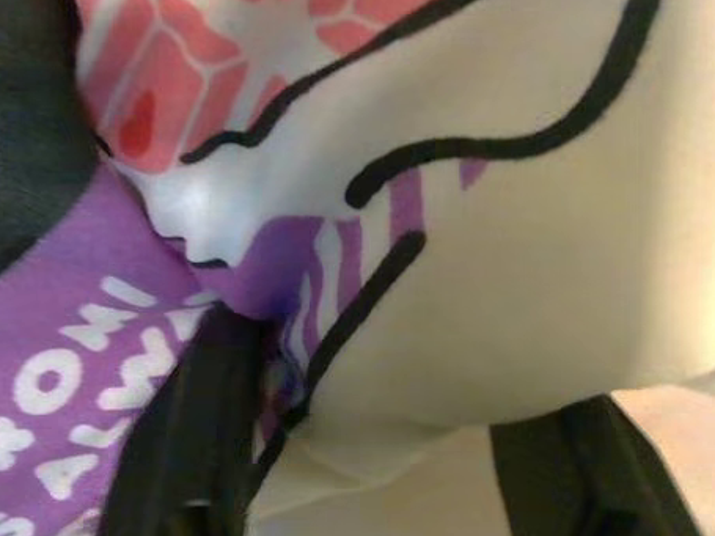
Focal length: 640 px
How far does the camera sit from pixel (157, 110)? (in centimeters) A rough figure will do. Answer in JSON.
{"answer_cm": 7}
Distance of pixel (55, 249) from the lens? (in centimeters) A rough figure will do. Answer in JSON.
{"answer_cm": 8}
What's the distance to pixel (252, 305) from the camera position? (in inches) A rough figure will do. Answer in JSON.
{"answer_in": 3}
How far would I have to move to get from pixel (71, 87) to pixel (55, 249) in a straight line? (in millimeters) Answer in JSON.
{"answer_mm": 22}
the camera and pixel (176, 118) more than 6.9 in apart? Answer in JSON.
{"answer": false}
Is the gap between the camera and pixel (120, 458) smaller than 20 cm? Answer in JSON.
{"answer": true}
